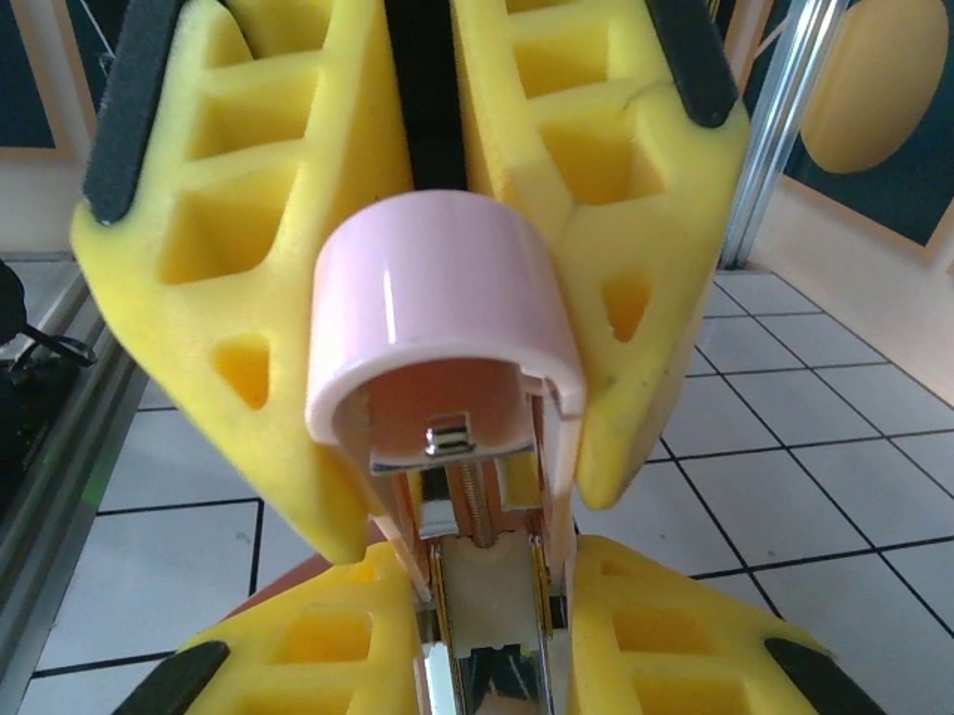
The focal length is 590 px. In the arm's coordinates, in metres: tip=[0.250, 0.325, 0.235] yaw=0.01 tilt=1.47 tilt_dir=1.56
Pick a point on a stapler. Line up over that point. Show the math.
Stapler: pixel (398, 239)
Going straight down, the gripper lands at: (489, 580)
Offset right in the image: about -0.015 m
Offset up in the image: about -0.017 m, after correcting for the viewing angle (in raw pixels, the point is above the landing spot)
Image right, in the arm's axes = (cos(yaw), sin(yaw)) = (cos(0.01), sin(0.01)) = (1.000, 0.010)
Image up, in the arm's axes = (-sin(yaw), cos(yaw)) = (-0.010, 1.000)
Move = offset right * image right + offset up * image up = -0.015 * (1.000, 0.010) + (-0.017) * (-0.010, 1.000) = (-0.015, -0.017) m
New position = tip + move = (0.250, 0.325) + (-0.015, -0.017) = (0.235, 0.308) m
Distance to move = sqrt((-0.015)^2 + (-0.017)^2) = 0.023 m
Lined up already (within 0.02 m)? 0.023 >= 0.02, so no
